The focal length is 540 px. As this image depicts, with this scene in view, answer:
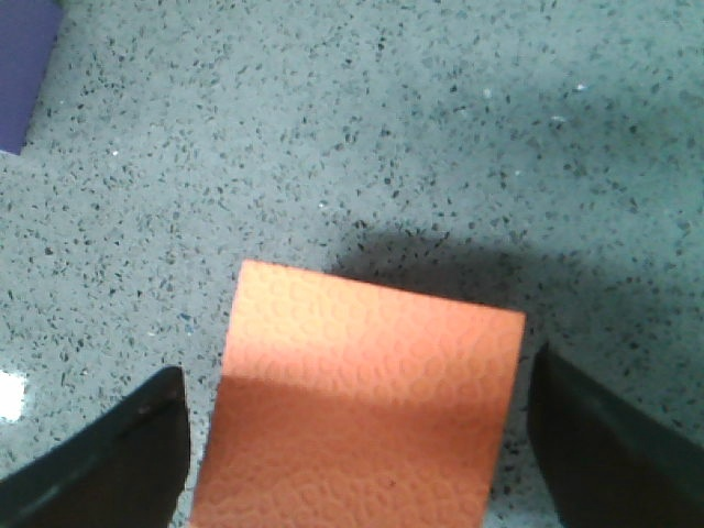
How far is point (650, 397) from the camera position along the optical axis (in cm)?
15.2

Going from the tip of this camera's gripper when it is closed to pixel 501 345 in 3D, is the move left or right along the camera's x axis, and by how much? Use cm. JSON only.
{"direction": "right", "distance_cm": 2.6}

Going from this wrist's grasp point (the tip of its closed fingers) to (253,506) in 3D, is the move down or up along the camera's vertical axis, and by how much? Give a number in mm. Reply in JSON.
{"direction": "down", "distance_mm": 19}

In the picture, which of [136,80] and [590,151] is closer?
[590,151]

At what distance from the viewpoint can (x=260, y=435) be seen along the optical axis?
0.110m

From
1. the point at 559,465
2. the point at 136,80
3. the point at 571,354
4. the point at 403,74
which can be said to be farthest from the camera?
the point at 136,80

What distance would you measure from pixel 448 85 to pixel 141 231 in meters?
0.116

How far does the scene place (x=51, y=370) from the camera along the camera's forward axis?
0.192 m

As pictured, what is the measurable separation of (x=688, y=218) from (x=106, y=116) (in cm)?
19.5

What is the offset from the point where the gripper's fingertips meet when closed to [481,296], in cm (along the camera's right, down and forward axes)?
(3.7, -1.8, 4.8)

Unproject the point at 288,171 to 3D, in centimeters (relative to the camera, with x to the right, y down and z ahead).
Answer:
(-2.0, -2.7, 18.3)

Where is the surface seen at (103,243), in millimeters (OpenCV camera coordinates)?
(-87, -3, 194)

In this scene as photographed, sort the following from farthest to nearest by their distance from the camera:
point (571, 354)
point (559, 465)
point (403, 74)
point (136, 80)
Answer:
point (136, 80) > point (403, 74) > point (571, 354) > point (559, 465)

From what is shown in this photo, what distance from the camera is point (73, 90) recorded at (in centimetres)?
20.4

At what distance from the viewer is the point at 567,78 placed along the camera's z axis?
168 mm

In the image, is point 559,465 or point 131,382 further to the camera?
point 131,382

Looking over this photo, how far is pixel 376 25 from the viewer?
18.4 centimetres

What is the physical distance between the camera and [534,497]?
15.4cm

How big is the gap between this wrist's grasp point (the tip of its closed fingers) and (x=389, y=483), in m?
0.018

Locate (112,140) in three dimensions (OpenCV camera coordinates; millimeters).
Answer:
(-86, -40, 198)

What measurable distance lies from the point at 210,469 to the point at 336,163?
4.08 inches

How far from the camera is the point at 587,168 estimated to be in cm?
16.3

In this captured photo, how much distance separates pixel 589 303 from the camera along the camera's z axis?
0.519 feet

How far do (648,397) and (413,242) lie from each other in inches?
3.10

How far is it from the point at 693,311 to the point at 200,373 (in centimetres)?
14.9

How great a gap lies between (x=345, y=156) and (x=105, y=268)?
0.094 m

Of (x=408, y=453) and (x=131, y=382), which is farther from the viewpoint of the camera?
(x=131, y=382)
